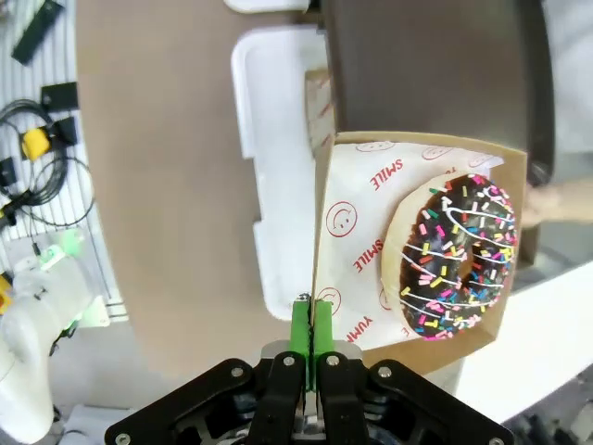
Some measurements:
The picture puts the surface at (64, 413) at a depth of 157 centimeters.
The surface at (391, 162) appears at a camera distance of 17 centimeters.
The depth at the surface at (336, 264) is 17 centimeters.
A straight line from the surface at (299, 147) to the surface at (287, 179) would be 5 centimeters long.
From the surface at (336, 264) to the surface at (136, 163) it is 42 centimeters.
